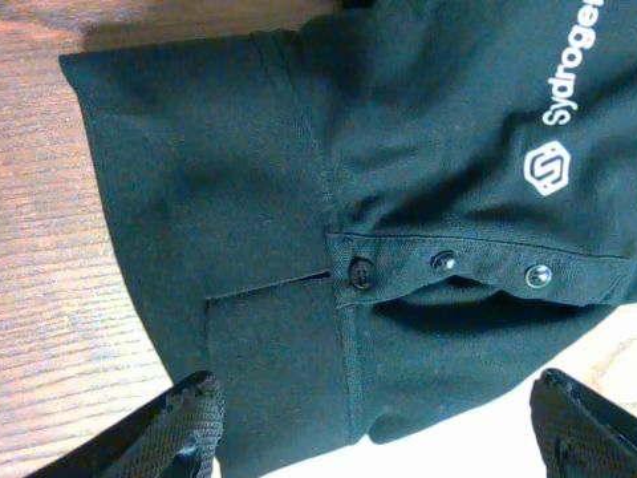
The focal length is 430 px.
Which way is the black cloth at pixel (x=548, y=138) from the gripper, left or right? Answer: right
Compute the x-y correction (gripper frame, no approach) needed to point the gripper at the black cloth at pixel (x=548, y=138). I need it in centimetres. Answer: right 7.5 centimetres and up 2.9 centimetres
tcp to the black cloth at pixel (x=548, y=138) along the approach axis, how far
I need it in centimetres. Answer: 11.9 centimetres
